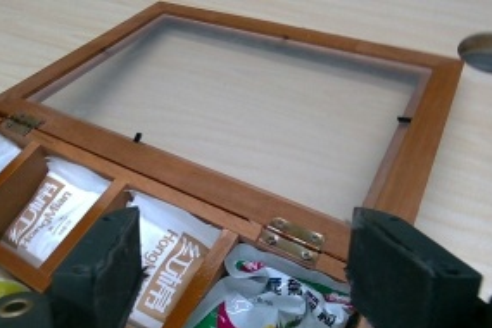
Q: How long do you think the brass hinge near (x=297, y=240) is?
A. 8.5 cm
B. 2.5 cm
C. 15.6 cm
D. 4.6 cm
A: B
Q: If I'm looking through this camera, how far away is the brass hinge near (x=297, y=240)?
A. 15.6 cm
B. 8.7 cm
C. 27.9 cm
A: A
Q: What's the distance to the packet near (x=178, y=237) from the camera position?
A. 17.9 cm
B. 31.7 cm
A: A
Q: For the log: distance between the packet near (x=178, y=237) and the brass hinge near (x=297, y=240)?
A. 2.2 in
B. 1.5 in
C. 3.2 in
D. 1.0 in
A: A
